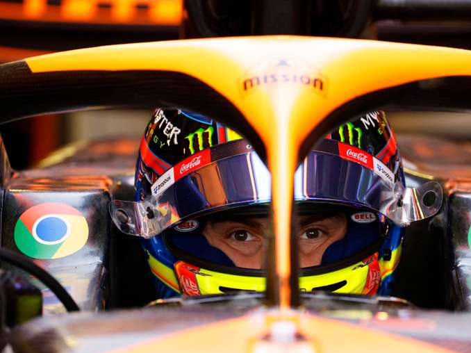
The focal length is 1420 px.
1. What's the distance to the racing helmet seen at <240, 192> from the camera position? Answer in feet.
4.2
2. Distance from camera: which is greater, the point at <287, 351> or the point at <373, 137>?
point at <373, 137>
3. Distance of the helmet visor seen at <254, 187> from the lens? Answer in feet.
4.2
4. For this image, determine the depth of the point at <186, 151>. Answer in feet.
4.4
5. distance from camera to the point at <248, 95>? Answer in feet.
3.5
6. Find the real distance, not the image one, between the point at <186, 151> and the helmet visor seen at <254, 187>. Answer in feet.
0.3
